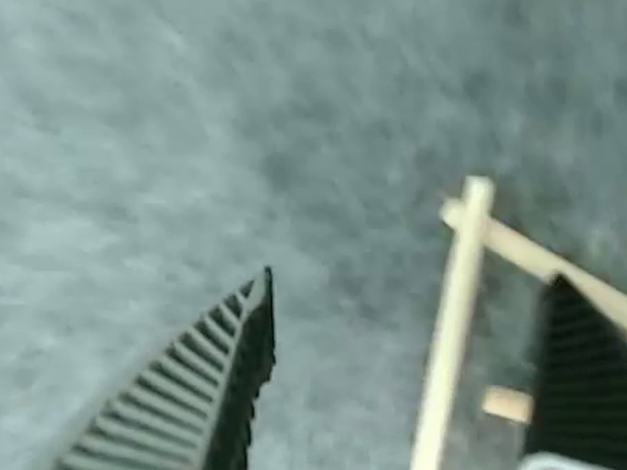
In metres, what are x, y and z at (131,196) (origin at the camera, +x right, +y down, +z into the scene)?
(-0.041, -0.009, 0.144)

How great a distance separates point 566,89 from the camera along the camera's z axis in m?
0.127

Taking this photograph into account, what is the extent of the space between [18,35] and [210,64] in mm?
45

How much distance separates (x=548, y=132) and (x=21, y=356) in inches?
5.18

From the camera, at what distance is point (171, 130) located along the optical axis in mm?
141

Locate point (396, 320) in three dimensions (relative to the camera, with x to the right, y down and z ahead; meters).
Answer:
(0.018, 0.019, 0.139)

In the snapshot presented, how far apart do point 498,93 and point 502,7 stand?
0.017 metres

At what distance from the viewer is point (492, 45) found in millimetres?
128

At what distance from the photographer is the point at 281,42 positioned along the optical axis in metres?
0.134

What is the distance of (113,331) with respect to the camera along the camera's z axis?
150 millimetres

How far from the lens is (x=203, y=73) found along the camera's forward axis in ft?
0.452

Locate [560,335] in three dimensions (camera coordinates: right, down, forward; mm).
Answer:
(41, 17, 103)

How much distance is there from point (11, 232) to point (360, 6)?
0.095 m

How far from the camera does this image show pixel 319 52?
5.25 inches

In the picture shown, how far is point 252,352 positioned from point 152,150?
0.057 metres

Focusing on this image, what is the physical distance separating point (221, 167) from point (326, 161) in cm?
2.3

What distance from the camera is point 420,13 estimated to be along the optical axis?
0.129 metres

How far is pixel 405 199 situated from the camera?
0.135 m
